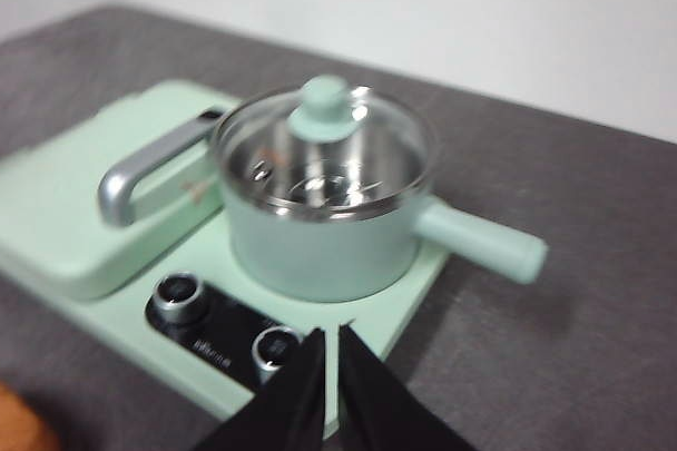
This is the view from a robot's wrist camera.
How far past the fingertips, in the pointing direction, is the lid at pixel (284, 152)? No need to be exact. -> Approximately 29 cm.
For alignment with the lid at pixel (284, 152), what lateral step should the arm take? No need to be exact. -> Left: 4 cm.
